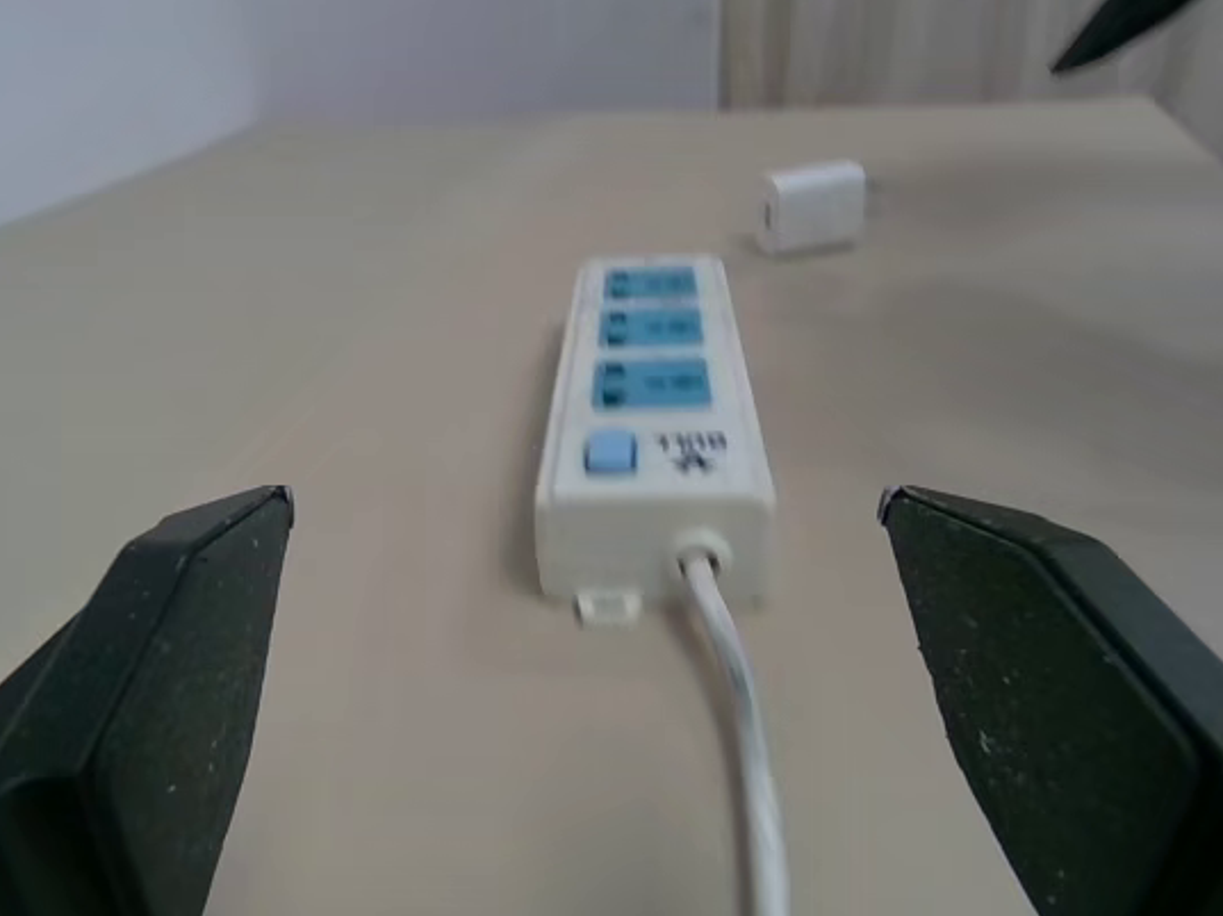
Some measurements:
* **the white charger at column 814, row 203 real width:** 0.05m.
